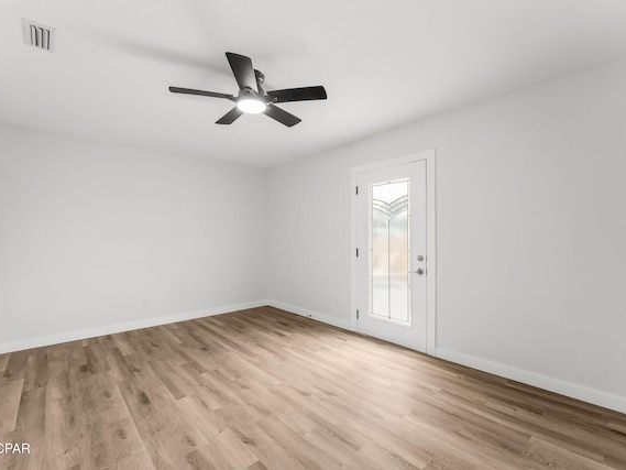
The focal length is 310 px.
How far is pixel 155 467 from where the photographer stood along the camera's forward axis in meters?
1.71

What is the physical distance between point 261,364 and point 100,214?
3002 millimetres

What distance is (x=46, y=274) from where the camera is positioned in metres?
3.67

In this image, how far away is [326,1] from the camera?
176 centimetres

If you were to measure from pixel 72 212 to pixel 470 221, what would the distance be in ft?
15.6

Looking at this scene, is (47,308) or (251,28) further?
(47,308)

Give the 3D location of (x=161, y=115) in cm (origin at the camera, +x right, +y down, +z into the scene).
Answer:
(-164, -129, 324)

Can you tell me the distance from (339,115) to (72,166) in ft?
11.4

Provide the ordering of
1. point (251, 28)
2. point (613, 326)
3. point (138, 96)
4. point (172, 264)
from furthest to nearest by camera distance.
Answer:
1. point (172, 264)
2. point (138, 96)
3. point (613, 326)
4. point (251, 28)

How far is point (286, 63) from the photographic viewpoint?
2.34 meters

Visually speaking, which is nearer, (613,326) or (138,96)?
(613,326)

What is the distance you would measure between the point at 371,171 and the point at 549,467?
3148 mm

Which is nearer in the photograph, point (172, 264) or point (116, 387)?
point (116, 387)

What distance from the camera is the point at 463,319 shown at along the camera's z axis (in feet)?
10.4

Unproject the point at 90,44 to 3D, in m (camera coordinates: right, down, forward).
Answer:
(-1.53, -1.31, 2.06)

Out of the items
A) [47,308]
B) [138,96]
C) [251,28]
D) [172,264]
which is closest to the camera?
[251,28]

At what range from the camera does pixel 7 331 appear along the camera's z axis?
341cm

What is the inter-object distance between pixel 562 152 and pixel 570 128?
0.19 meters

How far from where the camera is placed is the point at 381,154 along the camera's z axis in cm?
391

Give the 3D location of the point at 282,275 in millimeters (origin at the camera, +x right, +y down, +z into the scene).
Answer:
(-567, 739, 5538)

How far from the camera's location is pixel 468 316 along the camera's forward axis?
3.15 m

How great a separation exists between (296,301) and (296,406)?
2884mm

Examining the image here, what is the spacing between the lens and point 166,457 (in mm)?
1791
